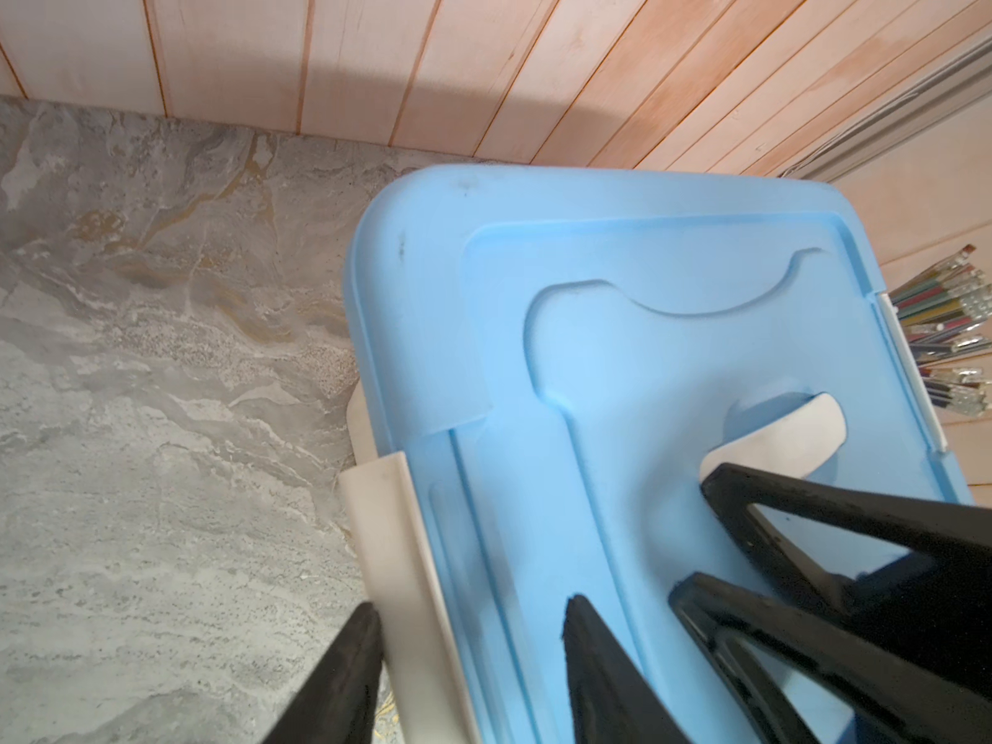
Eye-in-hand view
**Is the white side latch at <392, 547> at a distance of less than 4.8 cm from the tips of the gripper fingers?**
Yes.

